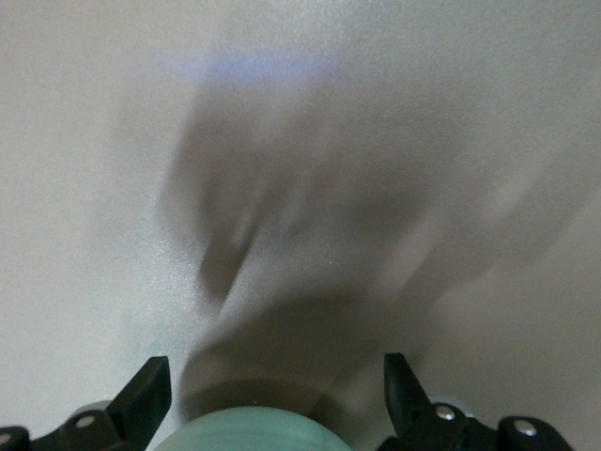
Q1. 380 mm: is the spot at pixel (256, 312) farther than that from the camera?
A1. No.

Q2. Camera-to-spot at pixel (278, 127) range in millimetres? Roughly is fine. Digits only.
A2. 131

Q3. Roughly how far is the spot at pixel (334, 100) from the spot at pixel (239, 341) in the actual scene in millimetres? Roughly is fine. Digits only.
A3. 120

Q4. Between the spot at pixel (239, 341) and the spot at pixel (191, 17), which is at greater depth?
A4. spot at pixel (239, 341)

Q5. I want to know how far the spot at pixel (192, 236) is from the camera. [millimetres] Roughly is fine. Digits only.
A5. 153

